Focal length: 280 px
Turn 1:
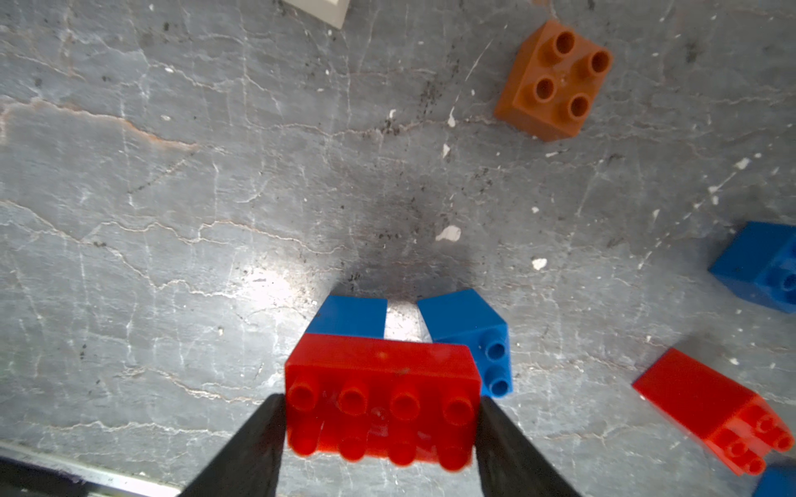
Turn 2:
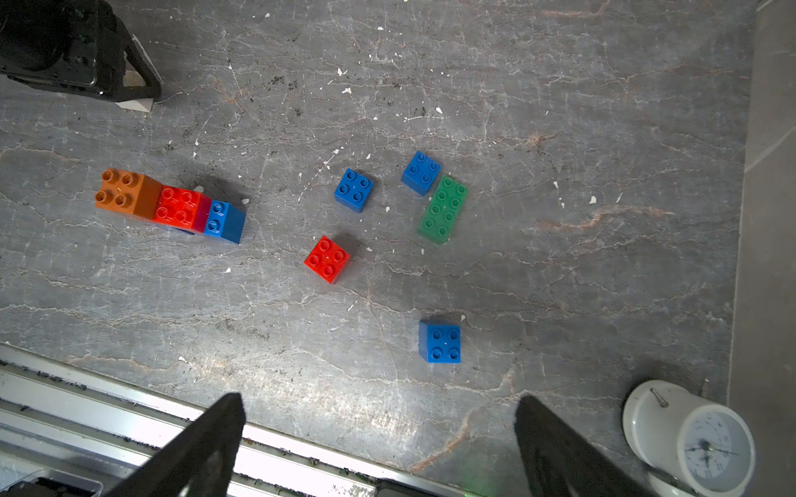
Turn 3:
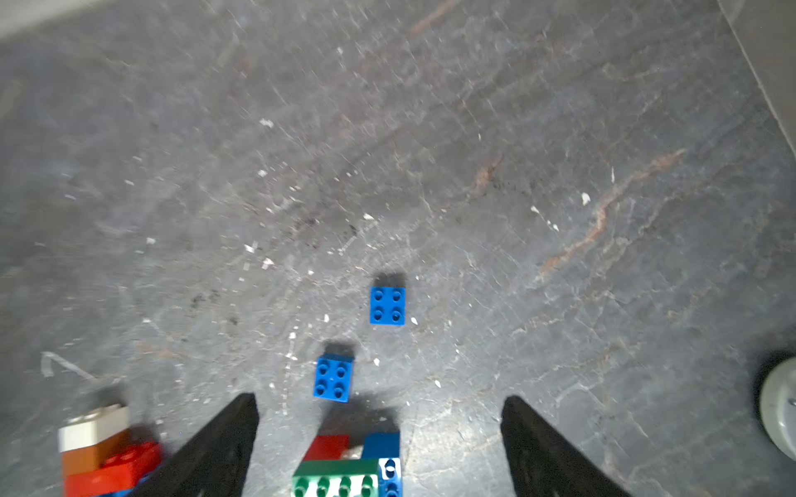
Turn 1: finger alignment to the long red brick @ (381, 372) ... left 0.1 cm; up 2.0 cm
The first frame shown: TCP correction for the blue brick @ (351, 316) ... left 1.5 cm; up 0.5 cm
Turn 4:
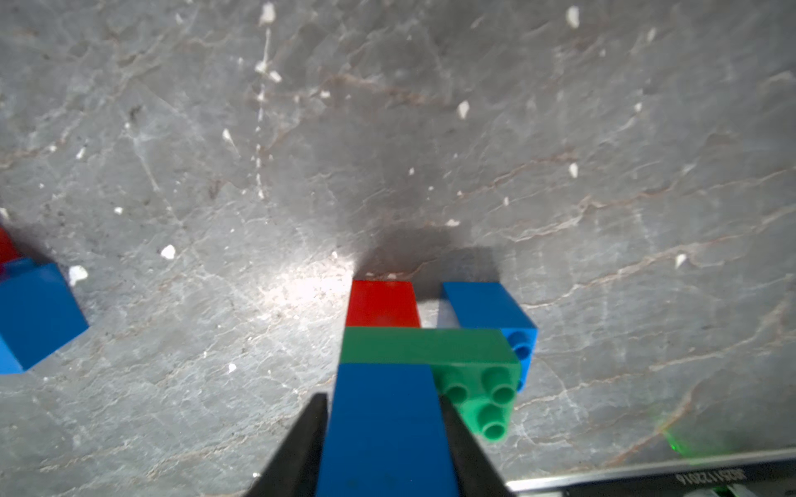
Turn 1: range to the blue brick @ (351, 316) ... 12.7 cm
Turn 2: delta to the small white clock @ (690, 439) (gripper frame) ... right 27.5 cm; down 16.7 cm; forward 9.3 cm
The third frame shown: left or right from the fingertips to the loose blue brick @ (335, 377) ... left
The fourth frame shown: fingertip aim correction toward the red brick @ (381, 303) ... left 0.2 cm; up 1.1 cm
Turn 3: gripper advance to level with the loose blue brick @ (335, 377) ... 11.0 cm
